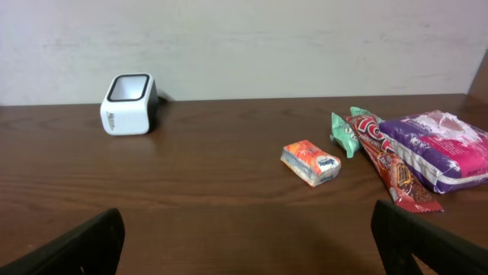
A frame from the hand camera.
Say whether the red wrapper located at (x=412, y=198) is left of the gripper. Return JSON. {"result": false}
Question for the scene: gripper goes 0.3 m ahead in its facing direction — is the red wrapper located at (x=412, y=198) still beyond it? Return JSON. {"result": false}
